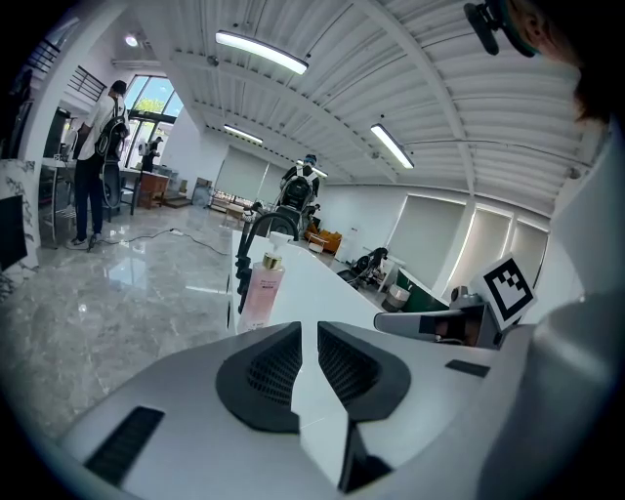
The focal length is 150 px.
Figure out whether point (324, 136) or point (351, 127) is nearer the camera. Point (351, 127).
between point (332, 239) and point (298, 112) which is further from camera Point (332, 239).
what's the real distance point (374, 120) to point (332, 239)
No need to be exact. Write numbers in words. Three hundred thirty-five centimetres.
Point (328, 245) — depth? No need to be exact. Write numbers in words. Four hundred sixty-three centimetres.
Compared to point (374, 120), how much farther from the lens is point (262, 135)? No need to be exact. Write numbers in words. One hundred fifty-three centimetres.
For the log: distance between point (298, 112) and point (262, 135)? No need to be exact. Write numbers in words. One hundred fifty-eight centimetres.
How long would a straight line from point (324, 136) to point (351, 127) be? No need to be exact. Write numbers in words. Eighty-four centimetres.
